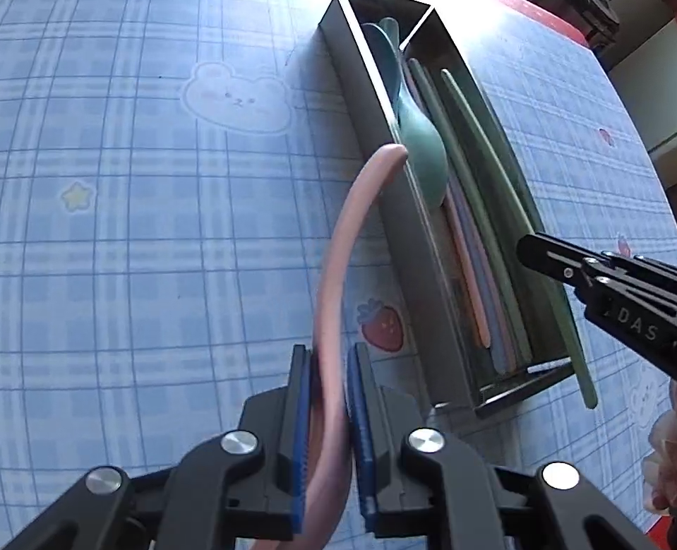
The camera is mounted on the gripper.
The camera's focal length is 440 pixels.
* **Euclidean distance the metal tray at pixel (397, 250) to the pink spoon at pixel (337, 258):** 11 centimeters.
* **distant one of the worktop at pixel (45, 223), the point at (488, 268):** The point at (488, 268).
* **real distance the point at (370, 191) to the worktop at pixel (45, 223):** 15 centimeters.
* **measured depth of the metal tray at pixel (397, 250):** 24 centimeters.
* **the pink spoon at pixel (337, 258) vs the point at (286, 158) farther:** The point at (286, 158).
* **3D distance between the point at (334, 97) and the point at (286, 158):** 7 centimeters.
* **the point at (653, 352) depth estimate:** 14 centimeters.
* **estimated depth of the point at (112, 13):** 22 centimeters.
